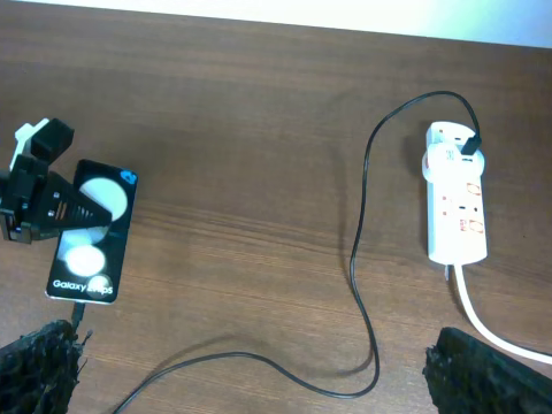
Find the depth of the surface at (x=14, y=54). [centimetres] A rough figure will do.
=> Roughly 63 cm from the viewpoint.
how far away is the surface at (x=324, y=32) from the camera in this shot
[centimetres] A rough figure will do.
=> 66 cm from the camera.
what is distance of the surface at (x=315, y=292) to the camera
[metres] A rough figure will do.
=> Somewhere near 0.47 m.
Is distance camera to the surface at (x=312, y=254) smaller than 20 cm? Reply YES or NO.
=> NO
